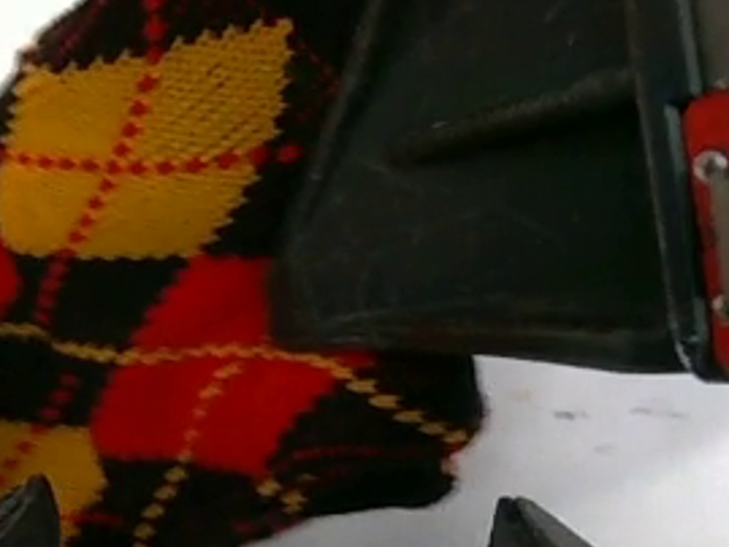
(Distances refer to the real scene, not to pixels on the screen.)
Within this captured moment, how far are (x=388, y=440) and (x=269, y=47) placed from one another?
5.6cm

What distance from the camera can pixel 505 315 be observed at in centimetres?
11.5

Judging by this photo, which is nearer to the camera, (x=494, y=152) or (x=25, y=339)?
(x=494, y=152)

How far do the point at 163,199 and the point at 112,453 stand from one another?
1.60 inches

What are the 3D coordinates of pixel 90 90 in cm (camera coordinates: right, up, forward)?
(-3.8, 2.5, 14.9)

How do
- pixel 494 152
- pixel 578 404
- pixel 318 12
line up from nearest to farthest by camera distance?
pixel 494 152, pixel 318 12, pixel 578 404

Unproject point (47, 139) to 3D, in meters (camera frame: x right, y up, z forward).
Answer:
(-0.045, 0.019, 0.152)

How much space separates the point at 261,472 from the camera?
155 mm

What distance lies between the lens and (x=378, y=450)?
150 millimetres

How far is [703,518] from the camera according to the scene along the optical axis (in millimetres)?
210

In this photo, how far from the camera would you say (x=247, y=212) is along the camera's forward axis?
15.2 cm

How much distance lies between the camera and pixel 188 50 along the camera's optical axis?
5.75 inches

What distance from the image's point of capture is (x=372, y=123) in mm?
130

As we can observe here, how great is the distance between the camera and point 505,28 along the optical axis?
0.365ft

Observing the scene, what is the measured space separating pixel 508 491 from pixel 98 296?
8.8cm

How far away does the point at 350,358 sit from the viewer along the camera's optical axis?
14.8 centimetres

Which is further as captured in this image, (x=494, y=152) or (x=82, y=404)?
(x=82, y=404)

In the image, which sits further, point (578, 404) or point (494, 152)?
point (578, 404)

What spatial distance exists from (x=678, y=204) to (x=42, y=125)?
0.333 ft

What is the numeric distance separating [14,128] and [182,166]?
2.5 cm

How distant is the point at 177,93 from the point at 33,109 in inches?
0.85

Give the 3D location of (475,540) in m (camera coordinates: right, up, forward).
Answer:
(0.021, -0.050, 0.196)

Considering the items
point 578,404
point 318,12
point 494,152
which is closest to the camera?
point 494,152
